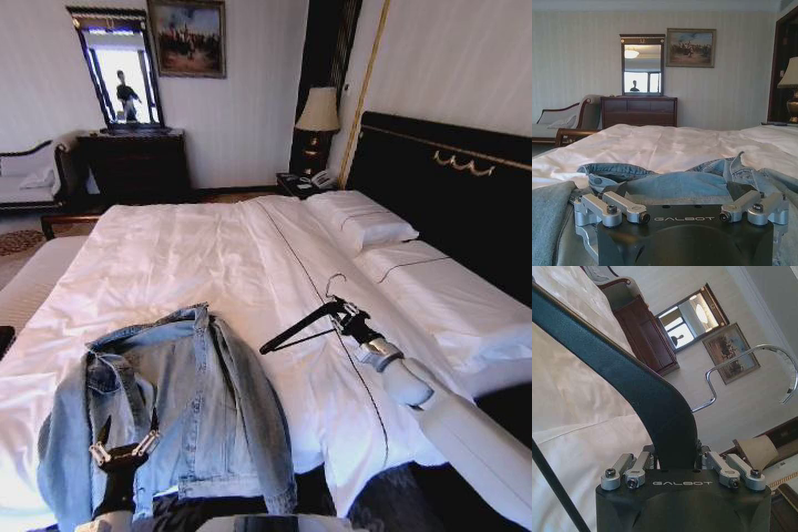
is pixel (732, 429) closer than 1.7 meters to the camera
No.
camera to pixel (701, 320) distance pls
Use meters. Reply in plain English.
Depth: 3.49 meters.
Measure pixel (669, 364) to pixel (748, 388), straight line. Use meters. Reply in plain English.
About 1.35 meters.
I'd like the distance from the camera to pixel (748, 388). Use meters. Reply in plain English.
The camera is 3.45 meters from pixel (748, 388).
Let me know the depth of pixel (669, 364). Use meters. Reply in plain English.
Maybe 3.13 meters.
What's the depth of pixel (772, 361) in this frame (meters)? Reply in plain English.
Around 3.40 meters.
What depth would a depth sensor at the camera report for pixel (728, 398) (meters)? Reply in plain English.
Depth: 3.50 meters.
